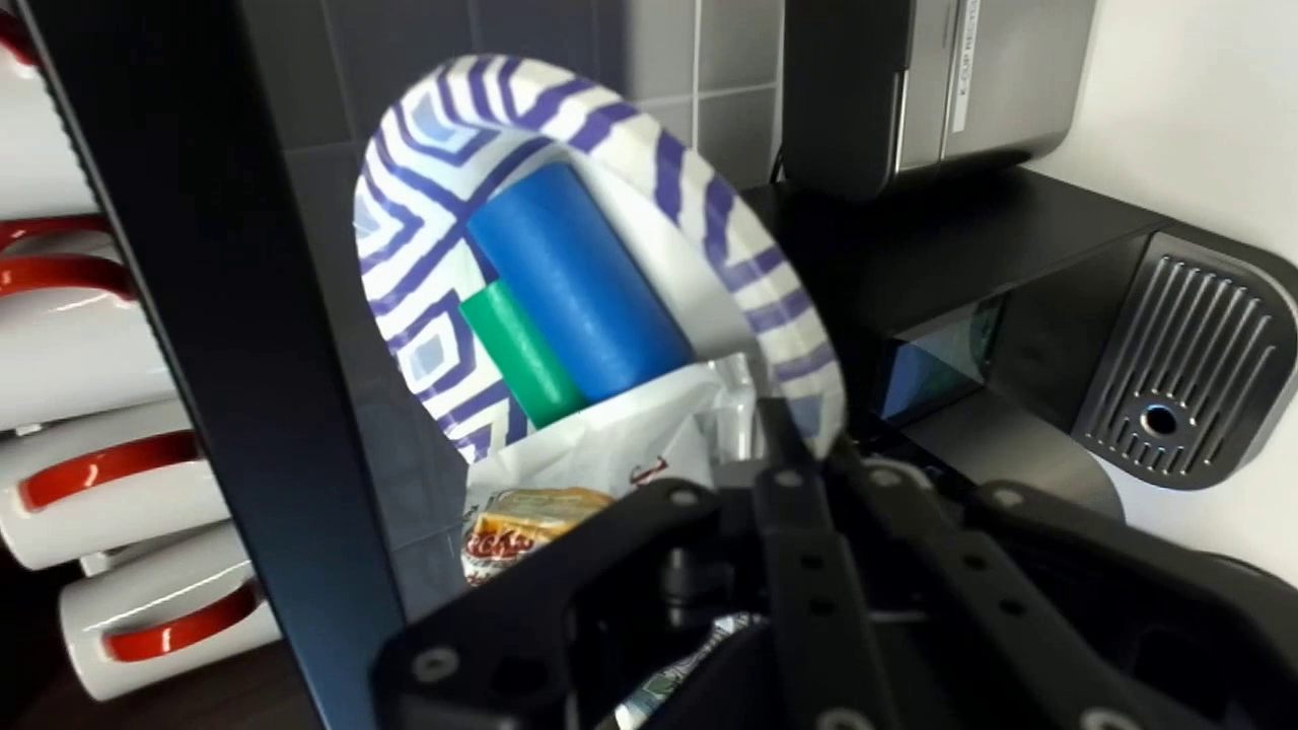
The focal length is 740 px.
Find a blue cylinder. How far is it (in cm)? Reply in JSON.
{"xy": [577, 279], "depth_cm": 18.6}
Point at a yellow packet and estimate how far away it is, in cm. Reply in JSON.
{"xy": [538, 518], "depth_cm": 18.7}
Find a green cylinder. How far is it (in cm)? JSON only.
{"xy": [520, 356], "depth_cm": 21.4}
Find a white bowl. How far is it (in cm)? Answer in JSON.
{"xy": [736, 243], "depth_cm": 13.1}
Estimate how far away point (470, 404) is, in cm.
23.7
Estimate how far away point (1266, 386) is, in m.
0.519
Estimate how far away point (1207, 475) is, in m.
0.568
